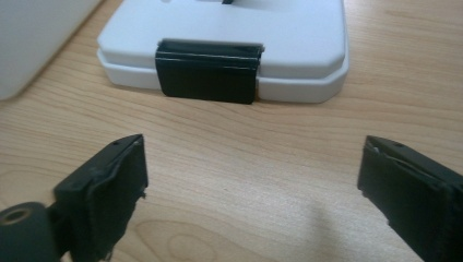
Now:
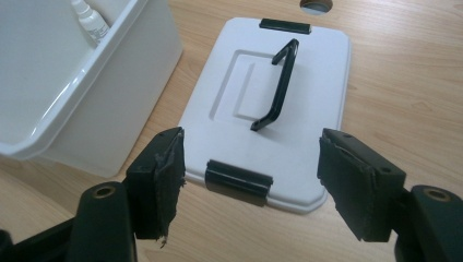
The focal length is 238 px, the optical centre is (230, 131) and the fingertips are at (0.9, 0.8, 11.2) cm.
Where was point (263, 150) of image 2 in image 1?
[243, 20]
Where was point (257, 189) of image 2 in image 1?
[241, 63]
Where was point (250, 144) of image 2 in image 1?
[222, 17]
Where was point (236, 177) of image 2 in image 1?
[206, 53]
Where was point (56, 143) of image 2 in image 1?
out of view
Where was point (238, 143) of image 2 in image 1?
[204, 18]
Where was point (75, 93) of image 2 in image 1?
out of view
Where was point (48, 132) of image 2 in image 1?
out of view
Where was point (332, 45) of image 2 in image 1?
out of view
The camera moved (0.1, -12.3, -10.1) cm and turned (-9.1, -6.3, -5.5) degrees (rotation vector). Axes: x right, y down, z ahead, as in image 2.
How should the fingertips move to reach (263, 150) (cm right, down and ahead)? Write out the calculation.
Match in image 1: (243, 20)
Lens distortion: small
With the camera's turn undone = (243, 20) rotated by (9.1, 6.3, 5.5) degrees = (286, -29)
Disparity in y = -29 - 150 = -179 px
Pixels from centre = -29 - 131 = -160 px
Depth = (focal length * move down - pixels from centre * move ahead) / disparity = (238 * (-12.3) - (-160) * (-10.1)) / (-179) = (-2927.4 - 1616) / (-179) = -4543.4 / (-179) = 25.4 cm
Right of the camera = (x - centre x) * depth / focal length = (263 - 230) * 25.4 / 238 = 3.5 cm
Down from the camera = (y - centre y) * depth / focal length = (150 - 131) * 25.4 / 238 = 2.0 cm
Offset = (right, down, depth) - fingertips = (3.5, 2.0, 25.4) - (0.9, 0.8, 11.2) = (2.6, 1.2, 14.2) cm
Between the fingers? no
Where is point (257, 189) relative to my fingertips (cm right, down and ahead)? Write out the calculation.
Match in image 1: (241, 63)
Lens distortion: small
With the camera's turn undone = (241, 63) rotated by (9.1, 6.3, 5.5) degrees = (278, 21)
Disparity in y = 21 - 189 = -168 px
Pixels from centre = 21 - 131 = -110 px
Depth = (focal length * move down - pixels from centre * move ahead) / disparity = (238 * (-12.3) - (-110) * (-10.1)) / (-168) = (-2927.4 - 1111) / (-168) = -4038.4 / (-168) = 24.0 cm
Right of the camera = (x - centre x) * depth / focal length = (257 - 230) * 24.0 / 238 = 2.7 cm
Down from the camera = (y - centre y) * depth / focal length = (189 - 131) * 24.0 / 238 = 5.8 cm
Offset = (right, down, depth) - fingertips = (2.7, 5.8, 24.0) - (0.9, 0.8, 11.2) = (1.8, 5.0, 12.8) cm
Between the fingers? no
